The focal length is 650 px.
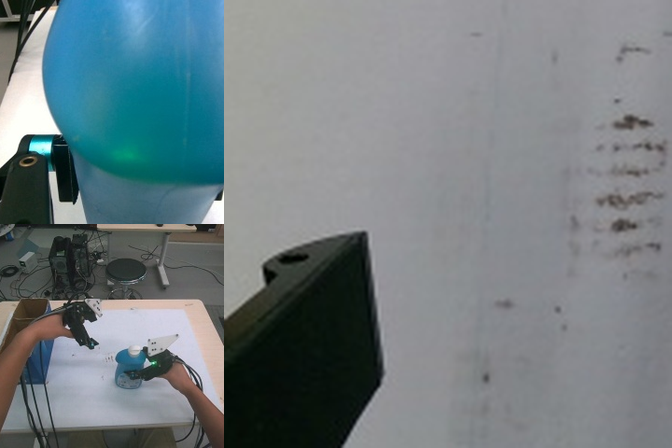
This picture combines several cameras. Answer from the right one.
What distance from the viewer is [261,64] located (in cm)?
34.0

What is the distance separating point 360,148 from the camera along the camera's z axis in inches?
12.34

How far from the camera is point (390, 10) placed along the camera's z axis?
320 mm

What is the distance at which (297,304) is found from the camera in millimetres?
87

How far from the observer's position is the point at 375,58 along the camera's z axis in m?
0.319

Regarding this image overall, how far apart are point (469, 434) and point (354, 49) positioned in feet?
0.600

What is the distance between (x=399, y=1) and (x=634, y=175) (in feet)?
0.457

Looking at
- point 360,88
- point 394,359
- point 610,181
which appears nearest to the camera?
point 610,181

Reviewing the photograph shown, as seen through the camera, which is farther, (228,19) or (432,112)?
(228,19)

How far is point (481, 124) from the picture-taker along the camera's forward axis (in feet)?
0.966

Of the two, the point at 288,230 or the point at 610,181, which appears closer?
the point at 610,181

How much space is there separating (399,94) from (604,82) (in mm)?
94

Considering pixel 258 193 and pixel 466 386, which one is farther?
pixel 258 193

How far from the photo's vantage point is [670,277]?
0.253 metres

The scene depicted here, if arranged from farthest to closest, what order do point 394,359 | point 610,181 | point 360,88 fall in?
point 360,88 > point 394,359 > point 610,181

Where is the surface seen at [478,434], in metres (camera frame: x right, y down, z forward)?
(0.013, 0.087, 0.271)

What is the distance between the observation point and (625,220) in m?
0.264

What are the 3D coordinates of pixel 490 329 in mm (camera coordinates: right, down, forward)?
(18, 45, 277)

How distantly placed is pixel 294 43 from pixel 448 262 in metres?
0.132

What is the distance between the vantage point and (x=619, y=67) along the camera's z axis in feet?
0.906

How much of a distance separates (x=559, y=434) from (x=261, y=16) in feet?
0.795

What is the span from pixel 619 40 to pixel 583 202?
7.4 centimetres

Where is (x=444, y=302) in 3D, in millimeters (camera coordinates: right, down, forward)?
(0, 34, 287)
